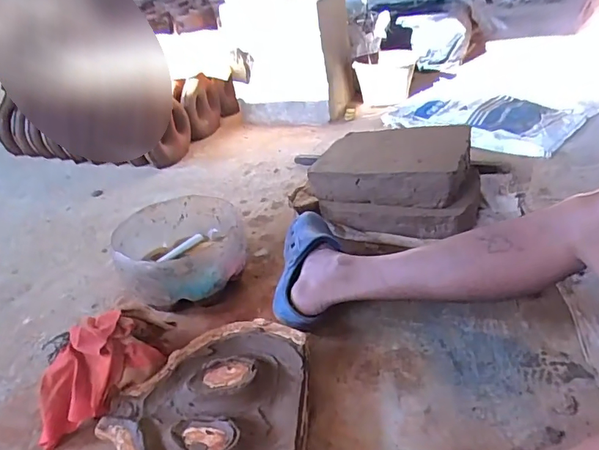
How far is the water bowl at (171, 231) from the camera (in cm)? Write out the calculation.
Edges: (110, 250), (246, 250)
Real size: about 26.2 cm
Size in pixels = 246 - 110 = 136 px
Focal length: about 460 px
Depth = focal length * real size / size in pixels = 460 * 26.2 / 136 = 88.6 cm
